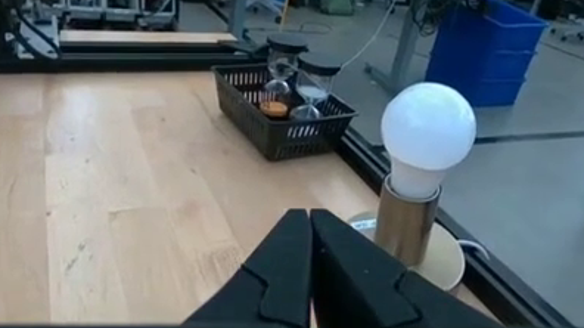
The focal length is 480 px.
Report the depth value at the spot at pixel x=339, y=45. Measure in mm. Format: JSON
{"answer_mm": 3570}
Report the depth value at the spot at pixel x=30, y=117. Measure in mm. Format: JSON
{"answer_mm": 503}
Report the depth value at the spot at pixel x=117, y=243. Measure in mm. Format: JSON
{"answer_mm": 362}
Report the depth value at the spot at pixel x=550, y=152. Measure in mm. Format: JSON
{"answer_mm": 2796}
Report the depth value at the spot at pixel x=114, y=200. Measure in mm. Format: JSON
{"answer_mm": 406}
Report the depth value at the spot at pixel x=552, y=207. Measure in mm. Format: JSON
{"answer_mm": 2279}
